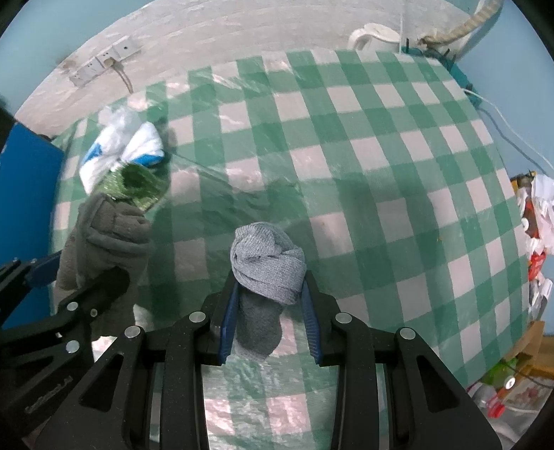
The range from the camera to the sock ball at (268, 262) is 9.9 cm.
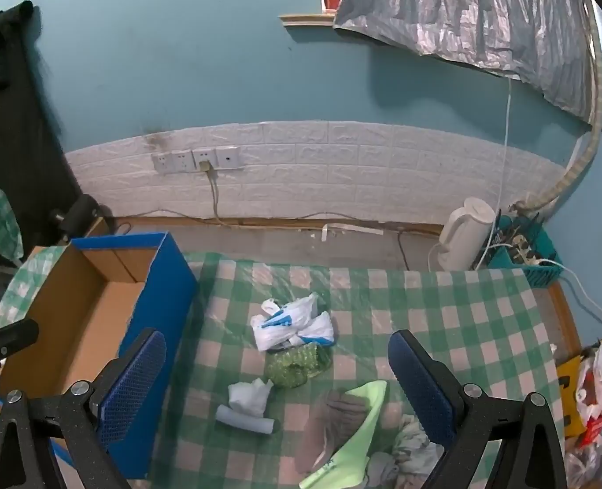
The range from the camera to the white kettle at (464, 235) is 75.2 cm.
